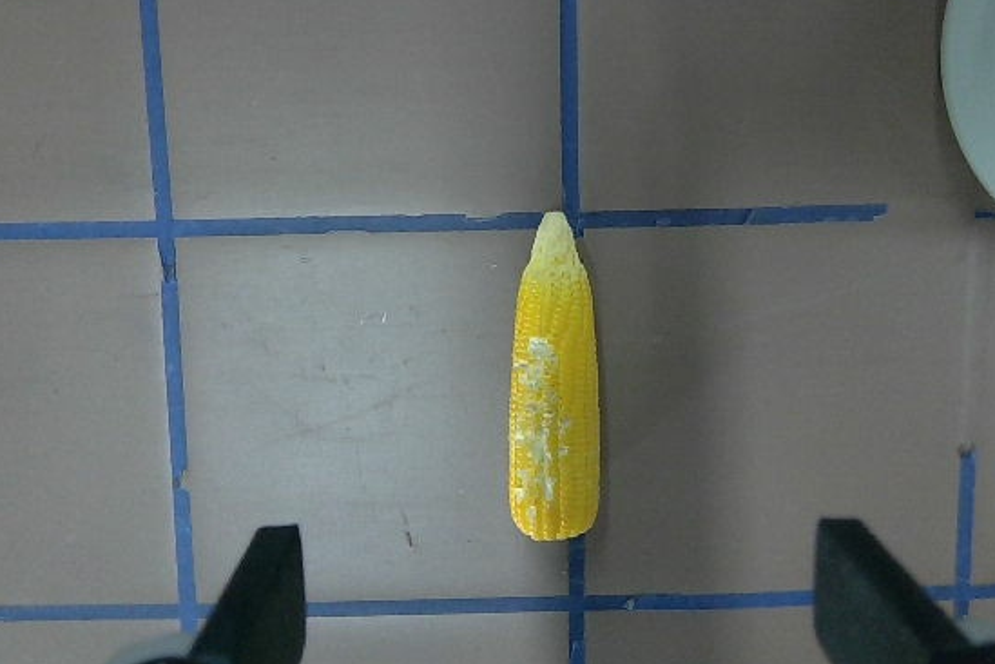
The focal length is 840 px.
Should you shift left or right to be lined up with the corn?
right
In this picture, how far from the camera is the corn?
47.5 centimeters
